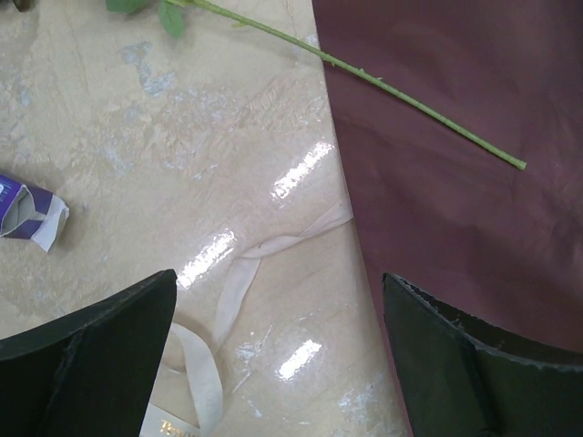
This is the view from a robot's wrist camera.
* **the small purple carton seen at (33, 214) left or right of hand:** Left
* **remaining gripper advance to the small purple carton:** 0.127 m
